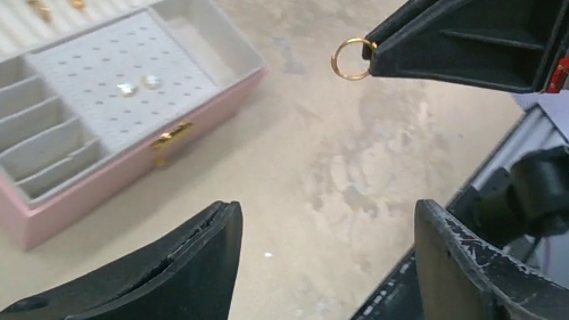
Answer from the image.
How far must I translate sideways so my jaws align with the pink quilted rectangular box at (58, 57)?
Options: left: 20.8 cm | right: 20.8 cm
left: 20.8 cm
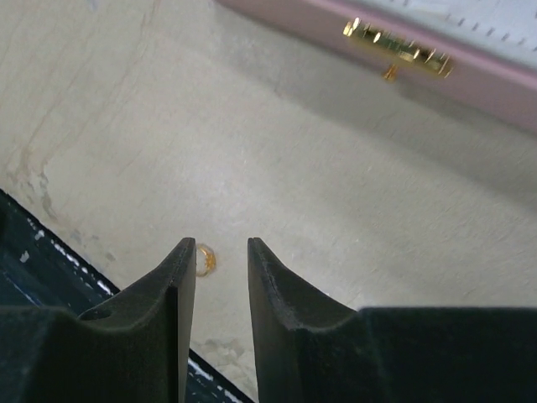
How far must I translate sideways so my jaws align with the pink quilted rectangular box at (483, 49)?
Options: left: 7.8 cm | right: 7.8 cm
right: 7.8 cm
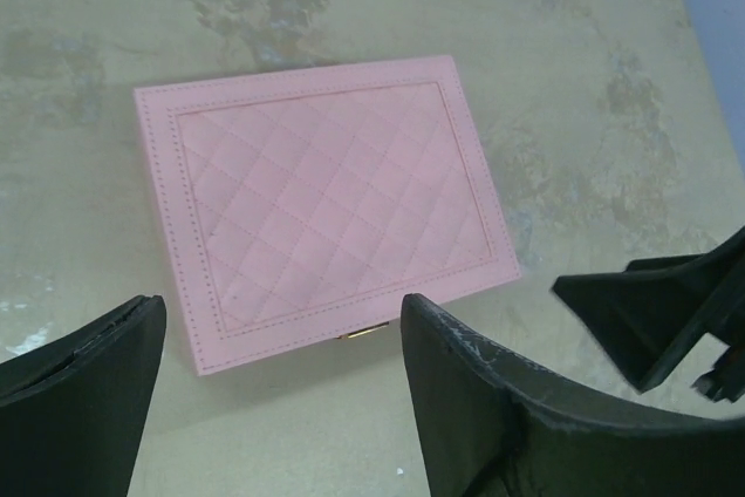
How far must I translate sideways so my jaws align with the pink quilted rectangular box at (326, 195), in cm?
right: 2.0 cm
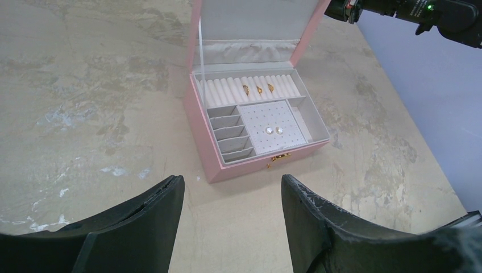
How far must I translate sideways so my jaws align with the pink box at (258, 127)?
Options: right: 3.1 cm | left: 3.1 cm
right: 3.1 cm
